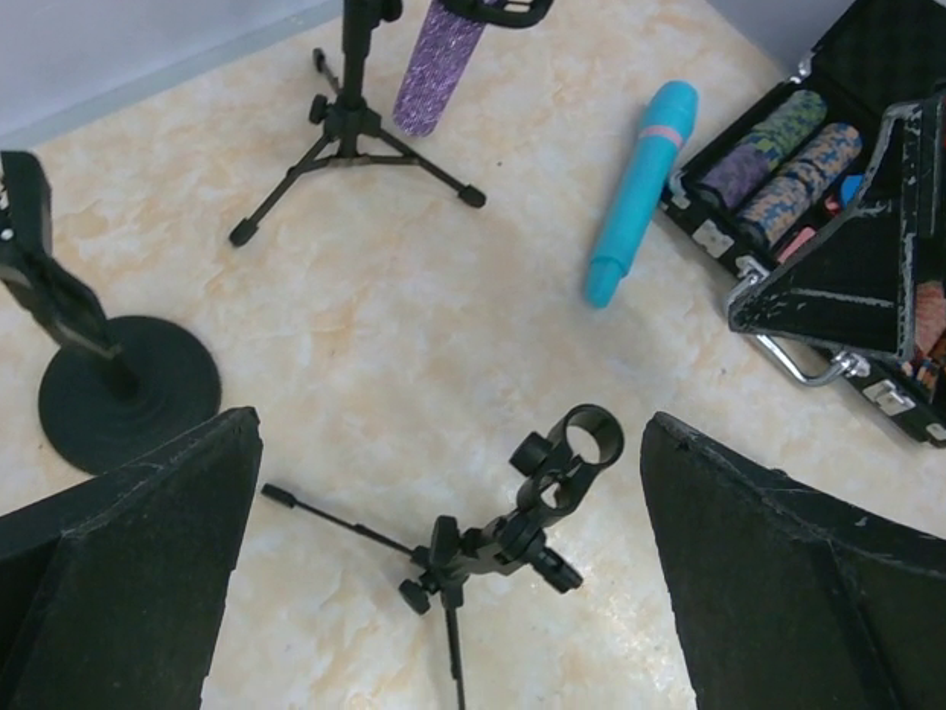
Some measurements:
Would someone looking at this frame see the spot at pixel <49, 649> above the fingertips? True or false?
False.

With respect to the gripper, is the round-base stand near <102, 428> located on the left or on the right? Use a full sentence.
In this image, the round-base stand near <102, 428> sits on the gripper's left.

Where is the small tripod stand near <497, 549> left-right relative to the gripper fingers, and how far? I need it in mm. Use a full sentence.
The left/right gap between the gripper fingers and the small tripod stand near <497, 549> measures 21mm to the right.

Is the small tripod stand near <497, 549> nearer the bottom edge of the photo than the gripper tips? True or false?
True.

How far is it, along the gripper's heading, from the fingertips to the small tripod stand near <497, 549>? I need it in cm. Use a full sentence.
To be level with the small tripod stand near <497, 549>, the gripper must still advance 2.3cm.

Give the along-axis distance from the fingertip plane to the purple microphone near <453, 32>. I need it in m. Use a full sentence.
Along the gripper's pointing direction, the purple microphone near <453, 32> lies ahead of the fingertips by 0.350m.

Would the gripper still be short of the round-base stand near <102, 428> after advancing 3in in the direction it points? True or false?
True.

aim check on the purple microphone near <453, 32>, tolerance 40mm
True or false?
False.

